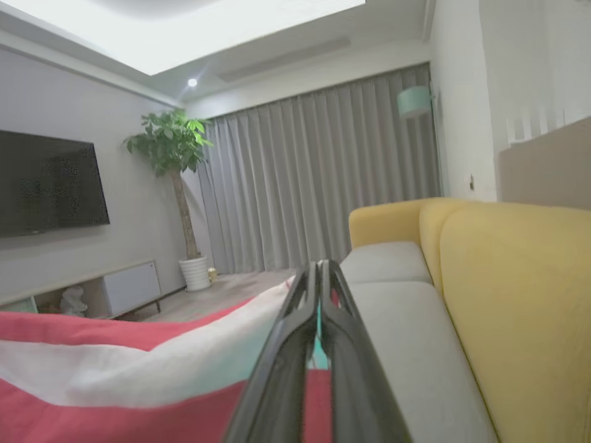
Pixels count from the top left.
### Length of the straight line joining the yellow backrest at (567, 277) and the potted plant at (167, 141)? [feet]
Approximately 11.8 ft.

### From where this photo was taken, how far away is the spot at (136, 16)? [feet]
Approximately 8.5 ft.

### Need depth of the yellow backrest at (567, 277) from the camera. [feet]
Approximately 1.1 ft.

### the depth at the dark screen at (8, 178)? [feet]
Approximately 7.0 ft.

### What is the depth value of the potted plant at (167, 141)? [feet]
Approximately 11.1 ft.

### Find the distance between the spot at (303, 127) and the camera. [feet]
Approximately 12.4 ft.

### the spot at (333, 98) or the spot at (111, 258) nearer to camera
The spot at (111, 258).

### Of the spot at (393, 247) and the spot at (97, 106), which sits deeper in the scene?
The spot at (97, 106).

